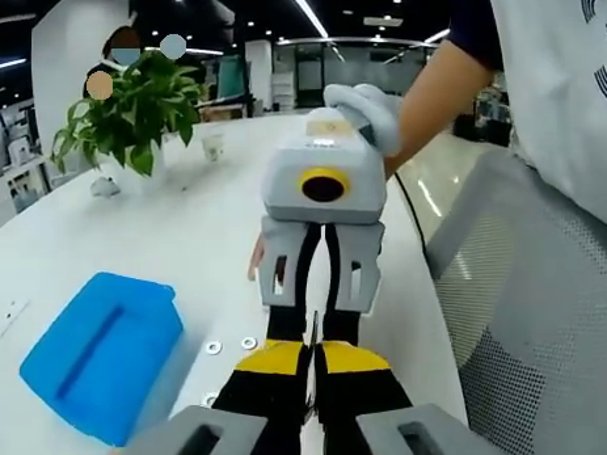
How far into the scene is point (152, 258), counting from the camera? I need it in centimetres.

It's roughly 37.4 cm from the lens.

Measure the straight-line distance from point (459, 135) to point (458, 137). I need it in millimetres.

~244 mm

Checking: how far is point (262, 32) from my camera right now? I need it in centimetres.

Roughly 483.4 cm from the viewpoint.

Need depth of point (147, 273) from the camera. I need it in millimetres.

I'd say 345 mm.

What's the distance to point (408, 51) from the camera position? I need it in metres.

That's 4.836 m.

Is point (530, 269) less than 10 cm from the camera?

No

